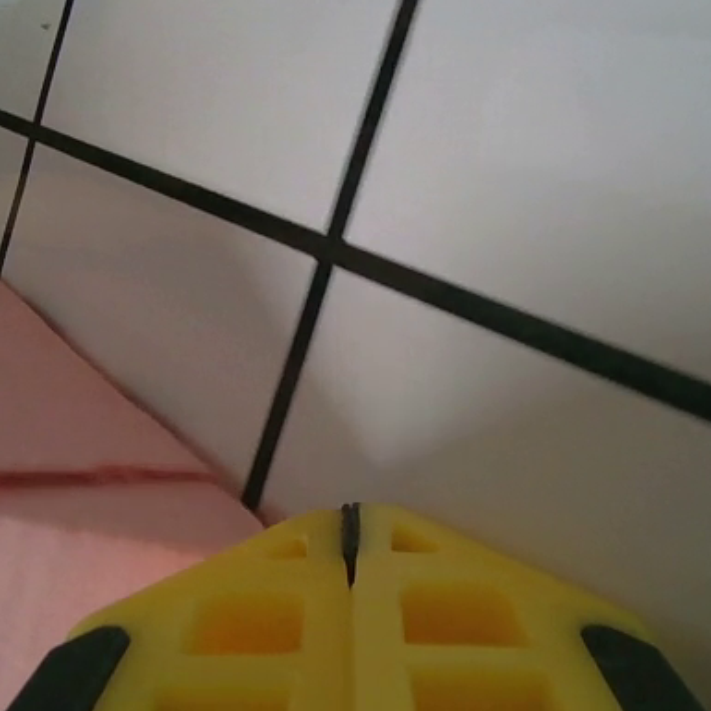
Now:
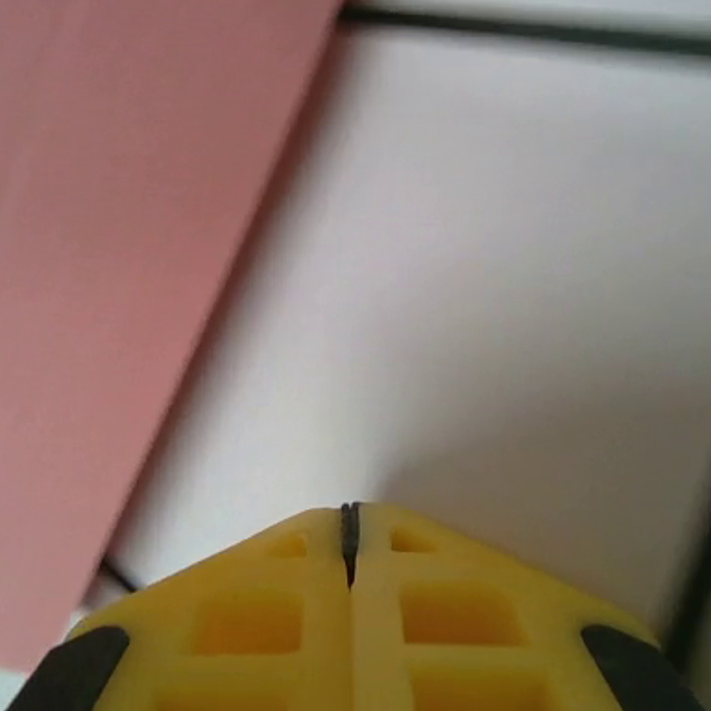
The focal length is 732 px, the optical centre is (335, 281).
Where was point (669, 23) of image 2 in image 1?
out of view
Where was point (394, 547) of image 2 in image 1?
on the gripper
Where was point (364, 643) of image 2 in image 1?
on the gripper
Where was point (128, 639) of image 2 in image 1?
on the gripper
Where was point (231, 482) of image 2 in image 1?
out of view
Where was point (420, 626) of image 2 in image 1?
on the gripper
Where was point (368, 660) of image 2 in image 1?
on the gripper
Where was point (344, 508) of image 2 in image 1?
on the gripper
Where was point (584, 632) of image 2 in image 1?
on the gripper
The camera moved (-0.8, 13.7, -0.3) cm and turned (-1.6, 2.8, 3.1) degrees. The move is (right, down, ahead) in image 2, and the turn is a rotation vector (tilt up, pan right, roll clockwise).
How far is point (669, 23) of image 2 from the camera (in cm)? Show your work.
Same point in image 1: out of view, so can't triangulate
Estimated depth: about 7.8 cm
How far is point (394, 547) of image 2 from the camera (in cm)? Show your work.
Same point in image 1: it moves with the camera, so can't triangulate
Estimated depth: about 8.0 cm
